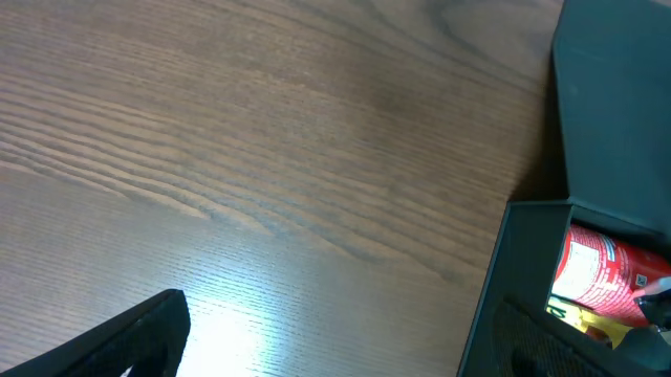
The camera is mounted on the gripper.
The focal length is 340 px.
Prompt: How far should the hand move laterally to line up with the can at (606,267)? In centimetres, please.
Response: 20.3 centimeters right.

Prompt: How far forward along the gripper's axis does the can at (606,267) sit relative to the gripper's fingertips? In centimetres, please.
Response: 13.2 centimeters.

